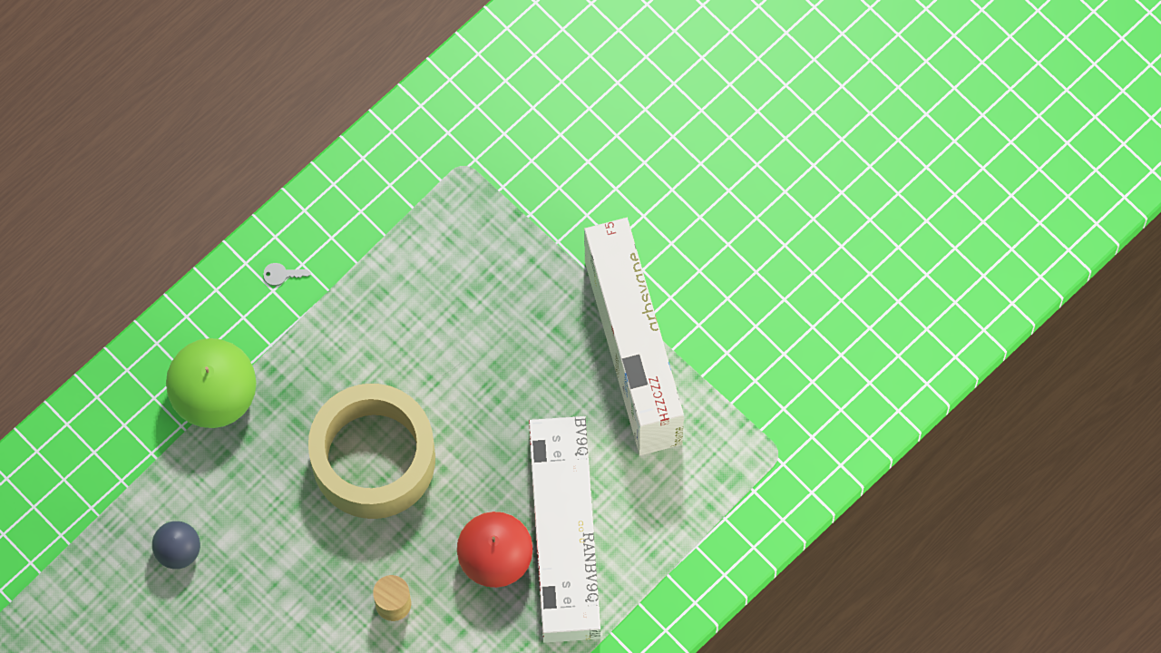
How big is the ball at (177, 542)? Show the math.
Actual size ~ 3.9 cm
Edge pixels: (159, 561), (193, 527)
Size in the image = sqrt((193 - 159)**2 + (561 - 527)**2) = 48 px
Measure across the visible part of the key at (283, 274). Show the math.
Actual size ~ 3.8 cm
Edge pixels: (264, 274), (309, 274)
Size in the image = 309 - 264 = 45 px
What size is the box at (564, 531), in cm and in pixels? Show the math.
Actual size ~ 18.5 cm
Edge pixels: (557, 418), (572, 640)
Size in the image = sqrt((572 - 557)**2 + (640 - 418)**2) = 223 px
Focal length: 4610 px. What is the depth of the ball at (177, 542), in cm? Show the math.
Depth = focal length * actual size / size in the image = 4610 * 3.9 / 48 = 374.6 cm
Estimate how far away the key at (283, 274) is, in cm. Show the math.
Depth = focal length * actual size / size in the image = 4610 * 3.8 / 45 = 389.3 cm
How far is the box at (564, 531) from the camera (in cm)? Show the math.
Depth = focal length * actual size / size in the image = 4610 * 18.5 / 223 = 382.4 cm
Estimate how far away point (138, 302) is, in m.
4.60
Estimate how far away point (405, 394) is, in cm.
380.1
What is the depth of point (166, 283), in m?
4.61
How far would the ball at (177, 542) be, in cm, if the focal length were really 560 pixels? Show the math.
Depth = focal length * actual size / size in the image = 560 * 3.9 / 48 = 45.5 cm
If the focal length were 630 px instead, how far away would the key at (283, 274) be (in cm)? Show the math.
Depth = focal length * actual size / size in the image = 630 * 3.8 / 45 = 53.2 cm
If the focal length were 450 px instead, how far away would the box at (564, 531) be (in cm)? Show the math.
Depth = focal length * actual size / size in the image = 450 * 18.5 / 223 = 37.3 cm
